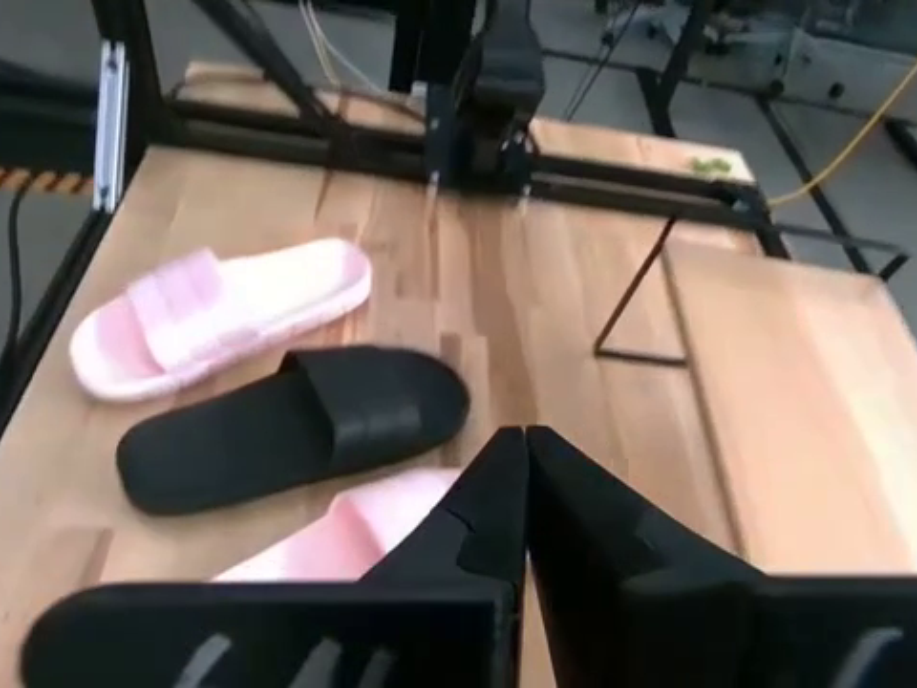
Q: To make the black rubber slide near column 356, row 408 bump the pink slide near column 213, row 308 by a sideways shove, should the shove go leftward or rightward, as the camera sees it?
A: Leftward
Q: If you extend the line from the black rubber slide near column 356, row 408 through the pink slide near column 213, row 308 beyond the pink slide near column 213, row 308, does it keep heading left or right horizontally?
A: Left
